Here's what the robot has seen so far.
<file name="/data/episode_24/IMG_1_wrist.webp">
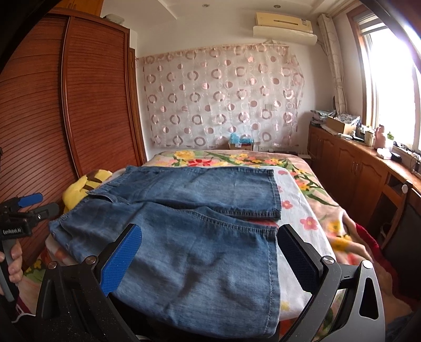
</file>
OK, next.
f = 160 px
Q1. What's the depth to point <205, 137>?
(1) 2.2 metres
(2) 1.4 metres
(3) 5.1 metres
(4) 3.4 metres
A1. 1

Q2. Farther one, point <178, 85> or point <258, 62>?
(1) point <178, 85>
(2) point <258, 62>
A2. 1

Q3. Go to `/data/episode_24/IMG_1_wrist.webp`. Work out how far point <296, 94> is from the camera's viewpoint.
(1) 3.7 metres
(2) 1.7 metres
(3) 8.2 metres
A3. 2

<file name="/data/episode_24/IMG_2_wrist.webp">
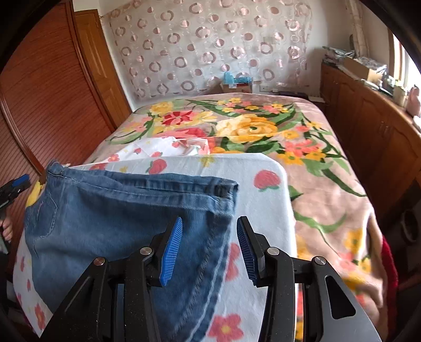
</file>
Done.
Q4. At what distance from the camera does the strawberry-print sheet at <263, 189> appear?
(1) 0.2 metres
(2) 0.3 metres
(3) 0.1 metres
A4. 1

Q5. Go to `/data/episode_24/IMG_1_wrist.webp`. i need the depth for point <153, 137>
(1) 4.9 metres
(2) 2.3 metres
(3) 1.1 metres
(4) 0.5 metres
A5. 2

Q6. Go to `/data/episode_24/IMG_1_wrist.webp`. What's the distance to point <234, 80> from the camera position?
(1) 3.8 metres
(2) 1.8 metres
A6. 2

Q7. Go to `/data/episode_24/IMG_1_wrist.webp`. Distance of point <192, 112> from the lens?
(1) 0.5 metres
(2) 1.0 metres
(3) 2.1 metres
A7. 3

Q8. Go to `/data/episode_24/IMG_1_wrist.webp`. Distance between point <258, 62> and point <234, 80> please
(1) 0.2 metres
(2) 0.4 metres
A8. 2

